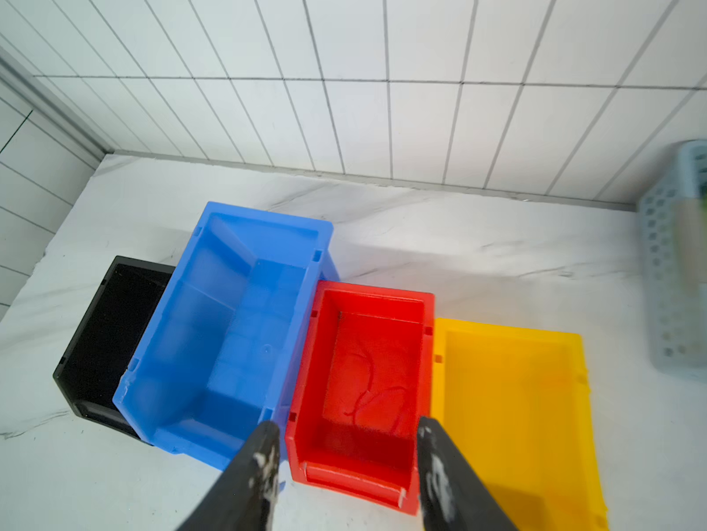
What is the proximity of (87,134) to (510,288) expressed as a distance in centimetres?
79.1

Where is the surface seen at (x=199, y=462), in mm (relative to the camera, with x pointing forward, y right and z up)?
(334, -177, -210)

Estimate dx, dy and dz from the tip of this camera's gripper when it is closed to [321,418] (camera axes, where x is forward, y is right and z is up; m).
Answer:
(0.233, -0.035, -0.107)

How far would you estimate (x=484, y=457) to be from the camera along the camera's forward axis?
0.295m

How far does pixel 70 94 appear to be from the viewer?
0.488m

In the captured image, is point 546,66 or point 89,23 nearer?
point 546,66

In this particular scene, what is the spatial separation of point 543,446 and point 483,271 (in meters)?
0.175

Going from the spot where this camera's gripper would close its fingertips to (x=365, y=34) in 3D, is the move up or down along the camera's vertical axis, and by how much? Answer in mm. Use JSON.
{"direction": "up", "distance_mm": 262}

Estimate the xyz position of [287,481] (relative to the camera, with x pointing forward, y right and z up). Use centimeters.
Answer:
(31.3, -7.0, -21.4)

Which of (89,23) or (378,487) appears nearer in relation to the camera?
(378,487)

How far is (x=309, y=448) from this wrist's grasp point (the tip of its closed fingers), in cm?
24.4

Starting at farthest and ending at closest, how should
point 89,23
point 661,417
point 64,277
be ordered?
1. point 64,277
2. point 89,23
3. point 661,417

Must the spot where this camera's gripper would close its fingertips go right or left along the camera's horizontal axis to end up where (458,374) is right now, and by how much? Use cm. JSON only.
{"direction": "right", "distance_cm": 11.5}

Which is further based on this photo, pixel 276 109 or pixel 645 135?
pixel 276 109

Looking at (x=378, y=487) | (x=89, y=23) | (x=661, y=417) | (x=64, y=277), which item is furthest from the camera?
(x=64, y=277)

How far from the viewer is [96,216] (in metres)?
0.514

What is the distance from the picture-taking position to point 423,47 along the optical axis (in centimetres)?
28.9

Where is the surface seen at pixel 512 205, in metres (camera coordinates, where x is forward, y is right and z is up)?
(0.392, 0.207, 0.073)

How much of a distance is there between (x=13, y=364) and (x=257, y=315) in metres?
0.385

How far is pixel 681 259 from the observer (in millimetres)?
276

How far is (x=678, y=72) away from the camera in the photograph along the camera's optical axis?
253 mm

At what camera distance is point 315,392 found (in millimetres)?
301

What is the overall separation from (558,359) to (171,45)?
0.532 m

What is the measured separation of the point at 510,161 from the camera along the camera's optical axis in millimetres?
376

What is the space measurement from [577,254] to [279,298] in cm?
37.0

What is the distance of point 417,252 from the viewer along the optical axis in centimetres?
38.9

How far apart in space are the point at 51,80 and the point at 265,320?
0.516 m
